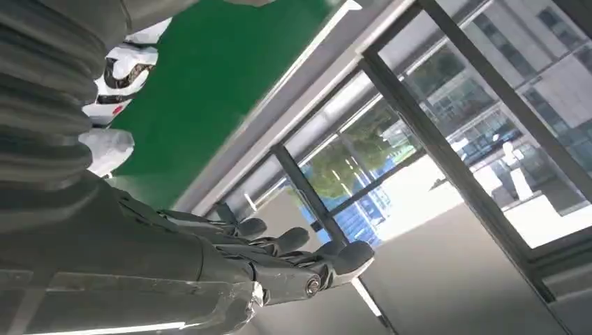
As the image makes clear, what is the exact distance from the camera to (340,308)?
3.207 metres

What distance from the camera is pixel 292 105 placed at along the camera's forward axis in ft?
9.827

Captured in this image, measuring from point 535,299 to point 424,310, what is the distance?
2.833 feet

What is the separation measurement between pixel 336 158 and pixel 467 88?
4.328ft

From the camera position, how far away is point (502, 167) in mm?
2411

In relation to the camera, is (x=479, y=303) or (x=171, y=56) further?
(x=479, y=303)

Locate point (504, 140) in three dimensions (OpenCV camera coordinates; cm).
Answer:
(163.6, -23.0, 237.1)

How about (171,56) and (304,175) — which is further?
(304,175)

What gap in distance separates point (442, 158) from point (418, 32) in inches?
42.29

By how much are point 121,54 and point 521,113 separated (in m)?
2.681

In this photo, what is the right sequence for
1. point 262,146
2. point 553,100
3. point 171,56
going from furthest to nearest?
point 262,146 → point 553,100 → point 171,56

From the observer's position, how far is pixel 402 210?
2918mm

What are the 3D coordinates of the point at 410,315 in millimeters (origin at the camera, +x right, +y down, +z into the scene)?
(1075, 1384, 2852)

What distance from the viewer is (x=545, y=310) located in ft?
7.684

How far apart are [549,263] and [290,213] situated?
7.410 ft

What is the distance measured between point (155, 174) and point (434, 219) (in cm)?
239.0

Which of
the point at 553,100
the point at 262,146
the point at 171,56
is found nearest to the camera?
the point at 171,56

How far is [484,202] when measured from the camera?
2.466 metres

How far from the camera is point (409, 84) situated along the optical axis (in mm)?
2613

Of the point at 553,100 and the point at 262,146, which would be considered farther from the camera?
the point at 262,146

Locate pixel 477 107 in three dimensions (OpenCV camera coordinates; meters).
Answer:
(1.443, -0.498, 2.411)

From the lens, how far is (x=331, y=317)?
326.9 centimetres

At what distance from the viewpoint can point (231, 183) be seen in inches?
142.38
